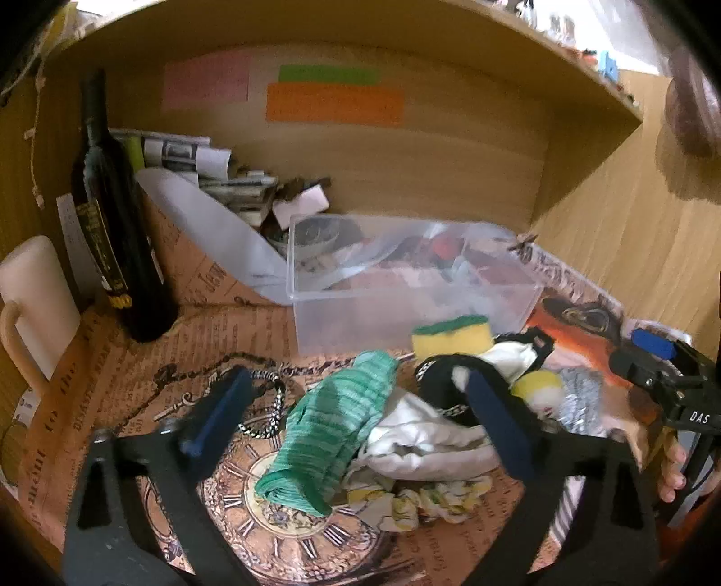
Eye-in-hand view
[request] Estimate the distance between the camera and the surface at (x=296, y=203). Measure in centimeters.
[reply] I'd say 34.6 cm.
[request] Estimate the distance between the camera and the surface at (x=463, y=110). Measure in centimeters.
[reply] I'd say 36.4 cm.
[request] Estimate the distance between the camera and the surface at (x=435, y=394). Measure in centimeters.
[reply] I'd say 17.4 cm.
